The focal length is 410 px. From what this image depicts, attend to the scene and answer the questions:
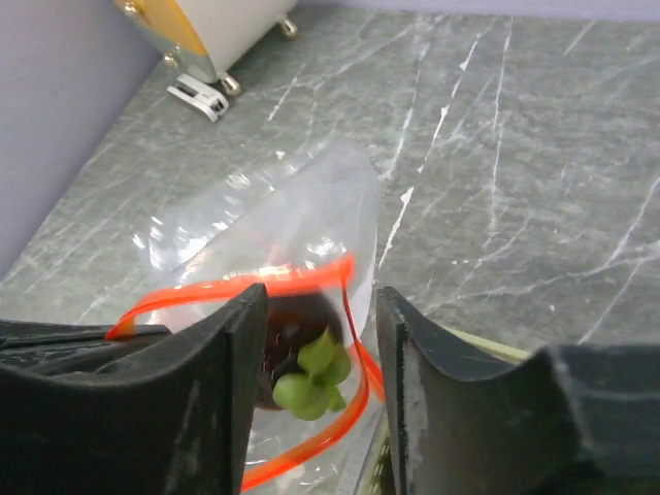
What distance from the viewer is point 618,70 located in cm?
43.4

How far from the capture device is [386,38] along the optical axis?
0.552 meters

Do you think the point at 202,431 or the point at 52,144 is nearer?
the point at 202,431

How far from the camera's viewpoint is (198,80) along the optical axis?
59.0 cm

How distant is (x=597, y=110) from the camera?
0.420 meters

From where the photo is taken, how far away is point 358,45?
562 mm

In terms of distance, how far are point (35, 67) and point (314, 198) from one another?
1.477ft

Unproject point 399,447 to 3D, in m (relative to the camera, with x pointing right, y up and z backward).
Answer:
(0.015, -0.051, -0.101)

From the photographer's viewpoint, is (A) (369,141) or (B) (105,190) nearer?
(A) (369,141)

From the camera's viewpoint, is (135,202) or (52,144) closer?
(135,202)

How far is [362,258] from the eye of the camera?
41.4cm

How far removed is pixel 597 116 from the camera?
0.418 m

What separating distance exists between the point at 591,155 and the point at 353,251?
258 millimetres

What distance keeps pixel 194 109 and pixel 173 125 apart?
44 millimetres

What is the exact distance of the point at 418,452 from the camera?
81 millimetres

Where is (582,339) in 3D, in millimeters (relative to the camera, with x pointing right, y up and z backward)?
(205, -80, -337)

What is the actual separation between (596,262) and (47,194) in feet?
2.407
